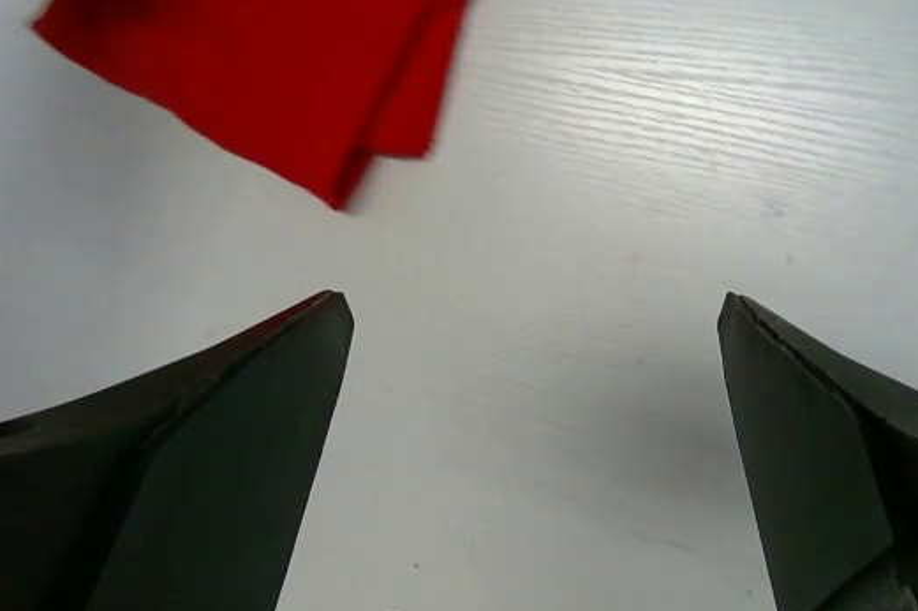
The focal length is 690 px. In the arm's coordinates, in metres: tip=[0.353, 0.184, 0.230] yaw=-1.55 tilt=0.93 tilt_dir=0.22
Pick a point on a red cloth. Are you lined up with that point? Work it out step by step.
Red cloth: pixel (289, 22)
Where the gripper would land if it went straight down: (661, 274)
Gap right in the image ≈ -0.203 m
Gap up in the image ≈ 0.138 m
Image right, in the arm's axes = (cos(yaw), sin(yaw)) = (cos(-1.55), sin(-1.55)) = (0.021, -1.000)
Image up, in the arm's axes = (-sin(yaw), cos(yaw)) = (1.000, 0.021)
Move = gap right × image right + gap up × image up = -0.203 × (0.021, -1.000) + 0.138 × (1.000, 0.021) = (0.134, 0.206) m
New position = tip + move = (0.353, 0.184) + (0.134, 0.206) = (0.487, 0.390) m
Distance to move = √(0.134² + 0.206²) = 0.246 m
Lined up (within 0.02 m)? 0.246 ≥ 0.02, so no
